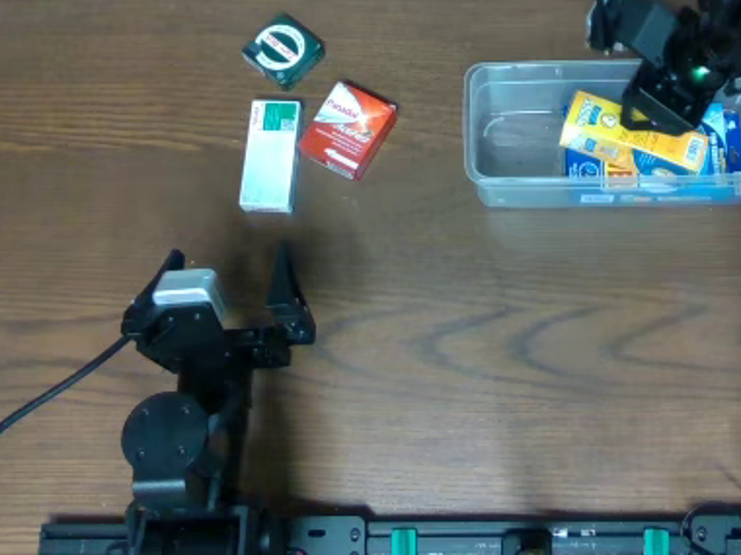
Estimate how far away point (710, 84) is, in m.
0.746
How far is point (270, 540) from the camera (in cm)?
71.1
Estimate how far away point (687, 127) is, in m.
0.764
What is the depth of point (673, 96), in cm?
76.3
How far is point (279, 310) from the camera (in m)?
0.702
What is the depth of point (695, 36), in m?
0.722
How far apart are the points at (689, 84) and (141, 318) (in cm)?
48.7
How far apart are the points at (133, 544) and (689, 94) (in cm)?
56.2
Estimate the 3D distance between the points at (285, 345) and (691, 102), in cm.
40.0
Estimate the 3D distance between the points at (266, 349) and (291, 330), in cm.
2.9
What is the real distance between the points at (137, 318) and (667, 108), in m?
0.467
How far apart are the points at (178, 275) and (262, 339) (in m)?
0.124
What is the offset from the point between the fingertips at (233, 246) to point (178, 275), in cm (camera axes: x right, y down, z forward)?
-4.6, 2.5, -0.1
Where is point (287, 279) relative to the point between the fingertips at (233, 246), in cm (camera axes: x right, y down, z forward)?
5.6, 2.5, -4.6
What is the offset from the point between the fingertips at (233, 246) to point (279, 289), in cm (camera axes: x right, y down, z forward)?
5.2, 3.2, -5.3
